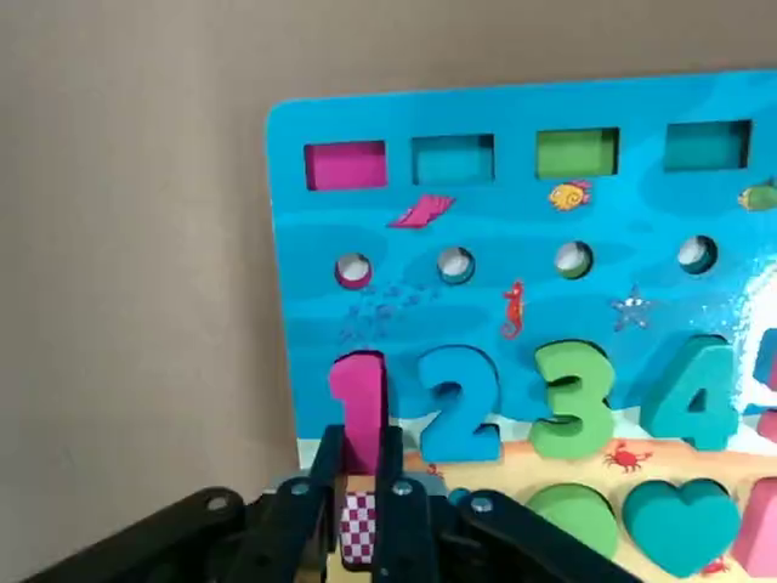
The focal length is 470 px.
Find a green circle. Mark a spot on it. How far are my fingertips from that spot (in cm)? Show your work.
Where the fingertips would meet: at (365, 451), depth ~ 15.6 cm
Green circle: at (576, 518), depth ~ 16.1 cm
Ahead = object depth - fingertip depth = 16.1 - 15.6 = 0.5 cm
Right of the fingertips ~ 7.2 cm
Down from the fingertips ~ 2.5 cm
Straight-line distance = sqrt(ahead**2 + right**2 + down**2) = sqrt(0.5**2 + 7.2**2 + 2.5**2) = 7.6 cm
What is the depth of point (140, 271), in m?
0.160
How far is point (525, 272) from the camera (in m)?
0.149
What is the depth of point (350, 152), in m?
0.145
